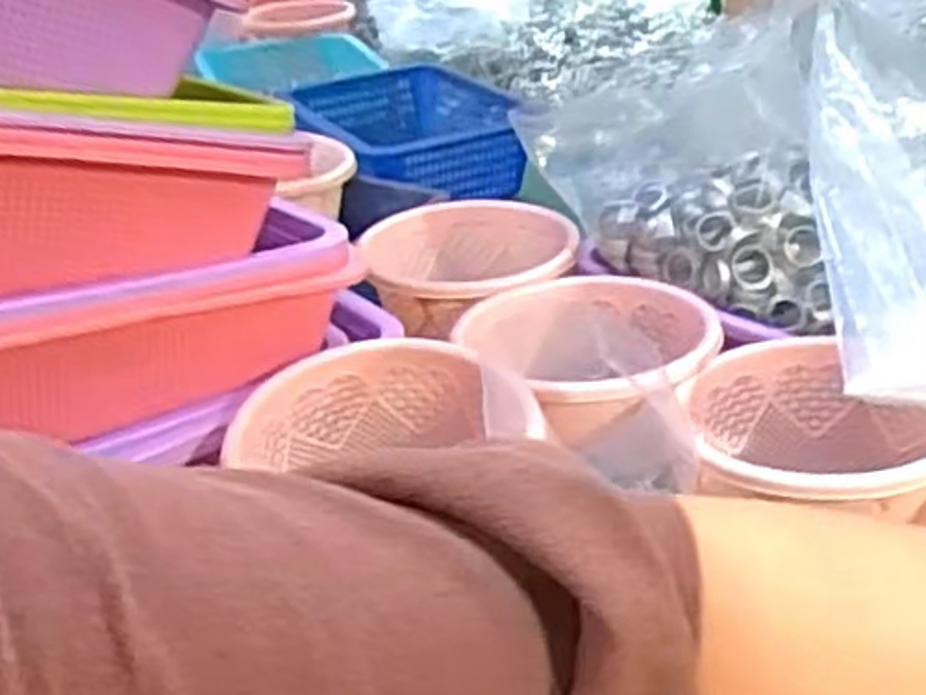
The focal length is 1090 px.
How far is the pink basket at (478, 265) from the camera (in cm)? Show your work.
Opposite edges: (384, 307), (560, 212)
Actual size ≈ 13.6 cm
Size in pixels = sqrt((560 - 384)^2 + (307 - 212)^2) = 200 px
Depth = focal length * actual size / size in pixels = 1090 * 13.6 / 200 = 74.1 cm
